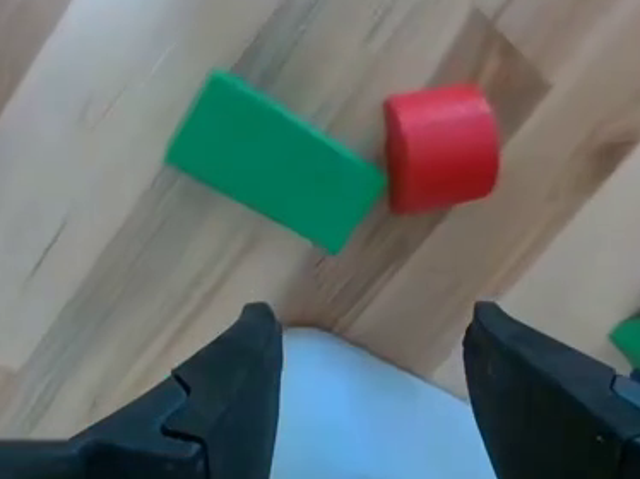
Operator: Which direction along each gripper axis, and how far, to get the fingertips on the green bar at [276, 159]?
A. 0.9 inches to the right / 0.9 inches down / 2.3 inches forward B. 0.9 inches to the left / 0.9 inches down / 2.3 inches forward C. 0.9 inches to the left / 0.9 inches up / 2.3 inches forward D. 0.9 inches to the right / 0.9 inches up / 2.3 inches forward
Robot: C
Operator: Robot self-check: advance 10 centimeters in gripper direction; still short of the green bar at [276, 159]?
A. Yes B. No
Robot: B
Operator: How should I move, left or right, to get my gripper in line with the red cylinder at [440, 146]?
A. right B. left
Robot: A
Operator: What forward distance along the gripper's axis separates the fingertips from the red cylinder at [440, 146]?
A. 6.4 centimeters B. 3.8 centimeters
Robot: A
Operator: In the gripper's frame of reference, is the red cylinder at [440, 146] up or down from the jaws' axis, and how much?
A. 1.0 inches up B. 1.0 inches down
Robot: A
